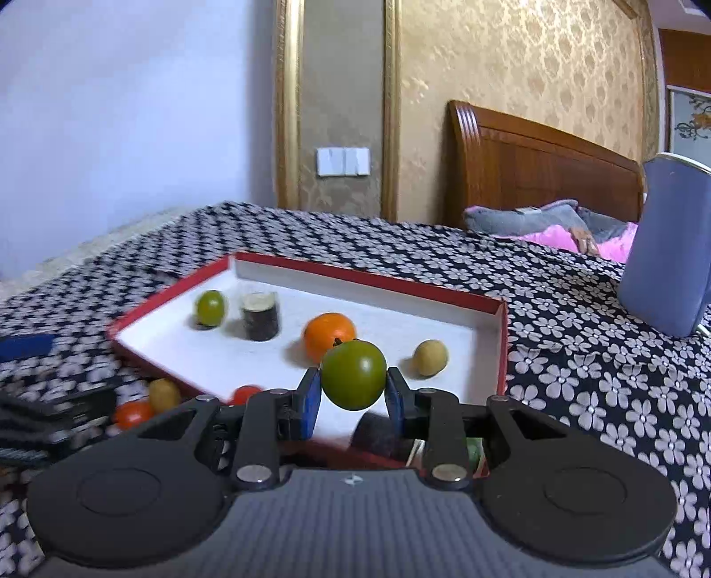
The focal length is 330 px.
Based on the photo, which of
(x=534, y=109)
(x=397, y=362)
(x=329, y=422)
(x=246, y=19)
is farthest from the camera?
(x=534, y=109)

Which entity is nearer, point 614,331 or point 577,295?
point 614,331

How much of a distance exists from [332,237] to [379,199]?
2.011 feet

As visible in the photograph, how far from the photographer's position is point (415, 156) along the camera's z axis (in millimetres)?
1123

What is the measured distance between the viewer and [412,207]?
119.6 cm

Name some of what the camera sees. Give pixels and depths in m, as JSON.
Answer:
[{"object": "green fruit", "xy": [353, 374], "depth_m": 0.132}]

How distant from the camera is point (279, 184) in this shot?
3.191 ft

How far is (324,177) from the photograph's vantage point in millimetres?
1015

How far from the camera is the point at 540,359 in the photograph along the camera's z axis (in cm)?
25.6

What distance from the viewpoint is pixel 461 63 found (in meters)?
1.02

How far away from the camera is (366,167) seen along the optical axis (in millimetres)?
1042

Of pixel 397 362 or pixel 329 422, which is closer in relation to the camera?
pixel 329 422

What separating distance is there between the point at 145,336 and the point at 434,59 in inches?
49.82

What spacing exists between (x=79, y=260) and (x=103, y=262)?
11.8 cm

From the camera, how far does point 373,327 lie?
0.31 meters

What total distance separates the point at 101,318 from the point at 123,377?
0.14m

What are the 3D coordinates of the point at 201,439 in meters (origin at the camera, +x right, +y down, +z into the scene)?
(-0.035, 0.034, 0.067)

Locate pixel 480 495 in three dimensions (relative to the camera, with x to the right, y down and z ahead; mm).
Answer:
(23, 36, 49)
